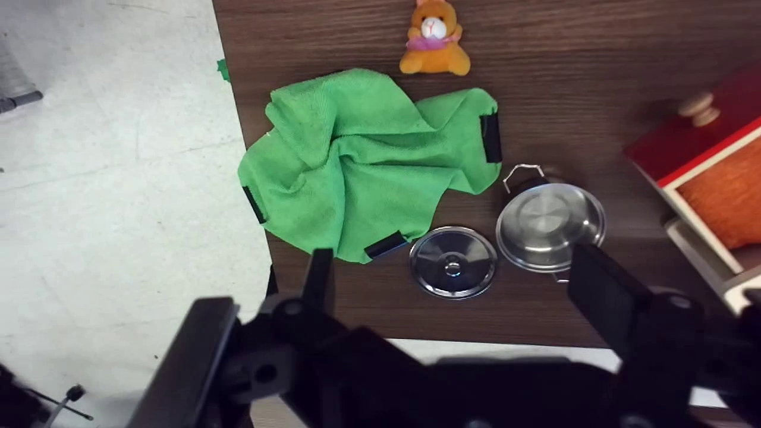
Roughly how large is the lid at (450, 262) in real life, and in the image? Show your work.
Actual span ≈ 9.6 cm
Edge pixels: (409, 262), (497, 262)
Apparent span = 497 - 409 = 88 px
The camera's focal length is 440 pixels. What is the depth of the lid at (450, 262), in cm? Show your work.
Depth = focal length * actual span / apparent span = 440 * 9.6 / 88 = 48.0 cm
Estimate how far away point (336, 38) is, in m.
0.40
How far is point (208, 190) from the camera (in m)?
1.30
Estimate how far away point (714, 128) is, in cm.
31.5
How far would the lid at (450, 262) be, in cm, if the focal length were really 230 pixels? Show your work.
Depth = focal length * actual span / apparent span = 230 * 9.6 / 88 = 25.1 cm
